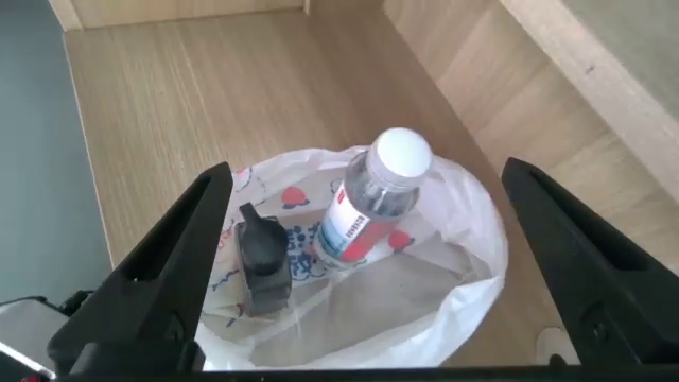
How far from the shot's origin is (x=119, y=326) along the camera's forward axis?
0.063 metres

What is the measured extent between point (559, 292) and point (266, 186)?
30.1cm

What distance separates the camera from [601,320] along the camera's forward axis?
75mm

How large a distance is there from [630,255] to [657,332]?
2.2 cm

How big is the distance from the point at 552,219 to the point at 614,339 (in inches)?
1.25

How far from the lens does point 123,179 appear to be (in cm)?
35.3

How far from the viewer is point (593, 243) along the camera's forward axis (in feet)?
0.277

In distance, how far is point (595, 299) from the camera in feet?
0.250

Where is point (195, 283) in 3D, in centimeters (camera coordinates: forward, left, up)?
(8.8, 3.6, -2.4)

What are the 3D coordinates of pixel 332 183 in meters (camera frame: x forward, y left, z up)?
(0.374, 0.006, 0.007)

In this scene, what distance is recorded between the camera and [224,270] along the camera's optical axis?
1.118 ft

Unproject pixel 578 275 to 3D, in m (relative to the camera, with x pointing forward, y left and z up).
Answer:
(0.082, -0.058, -0.021)

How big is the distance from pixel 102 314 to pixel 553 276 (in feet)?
0.350

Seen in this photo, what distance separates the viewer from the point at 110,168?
0.355 meters

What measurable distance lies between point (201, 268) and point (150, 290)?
0.068 ft

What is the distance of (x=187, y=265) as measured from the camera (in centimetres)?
8.3

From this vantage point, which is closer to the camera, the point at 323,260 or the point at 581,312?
the point at 581,312

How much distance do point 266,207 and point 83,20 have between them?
13.55 inches

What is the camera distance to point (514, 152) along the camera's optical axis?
406 mm
